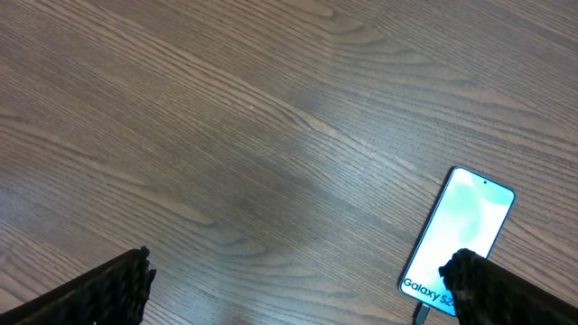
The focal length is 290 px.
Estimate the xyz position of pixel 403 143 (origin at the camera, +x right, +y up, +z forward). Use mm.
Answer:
(131, 23, 338)

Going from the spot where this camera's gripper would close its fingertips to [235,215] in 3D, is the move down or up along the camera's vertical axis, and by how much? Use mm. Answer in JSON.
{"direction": "down", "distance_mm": 27}

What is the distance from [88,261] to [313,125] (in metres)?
0.32

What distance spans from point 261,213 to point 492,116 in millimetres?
290

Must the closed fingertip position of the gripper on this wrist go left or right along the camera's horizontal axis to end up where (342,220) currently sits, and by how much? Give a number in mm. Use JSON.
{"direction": "right", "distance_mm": 62}

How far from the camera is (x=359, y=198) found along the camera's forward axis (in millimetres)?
339

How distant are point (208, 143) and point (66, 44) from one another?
0.21 metres

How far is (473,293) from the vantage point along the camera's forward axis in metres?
0.08

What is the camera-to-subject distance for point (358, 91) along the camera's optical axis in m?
0.34

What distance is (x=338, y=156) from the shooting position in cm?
34.0

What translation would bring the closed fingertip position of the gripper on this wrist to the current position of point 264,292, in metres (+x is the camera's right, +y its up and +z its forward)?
(-0.029, -0.117, 0.247)

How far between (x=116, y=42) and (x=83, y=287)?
373mm

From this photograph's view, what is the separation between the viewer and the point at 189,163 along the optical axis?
0.35 m

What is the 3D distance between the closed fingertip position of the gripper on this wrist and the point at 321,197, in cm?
24.8

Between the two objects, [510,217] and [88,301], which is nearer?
[88,301]

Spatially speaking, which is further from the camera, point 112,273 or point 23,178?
point 23,178

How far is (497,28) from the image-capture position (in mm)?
336

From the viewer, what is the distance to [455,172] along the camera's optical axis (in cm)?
33.1

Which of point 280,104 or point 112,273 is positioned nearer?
point 112,273

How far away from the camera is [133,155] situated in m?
0.35

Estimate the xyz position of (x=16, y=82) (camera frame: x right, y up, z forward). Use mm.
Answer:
(-333, 99, 355)

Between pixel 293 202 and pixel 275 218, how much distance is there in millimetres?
28

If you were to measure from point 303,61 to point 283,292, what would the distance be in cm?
27.1

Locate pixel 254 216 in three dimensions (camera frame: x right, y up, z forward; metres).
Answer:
(-0.042, -0.061, 0.343)

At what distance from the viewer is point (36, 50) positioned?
1.163ft
